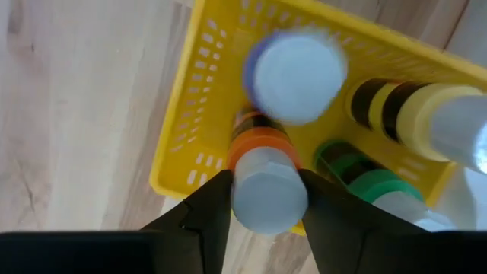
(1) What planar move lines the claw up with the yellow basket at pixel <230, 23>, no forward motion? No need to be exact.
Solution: Correction is 2 centimetres left and 7 centimetres up.
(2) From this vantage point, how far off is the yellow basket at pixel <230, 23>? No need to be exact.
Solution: Roughly 15 centimetres.
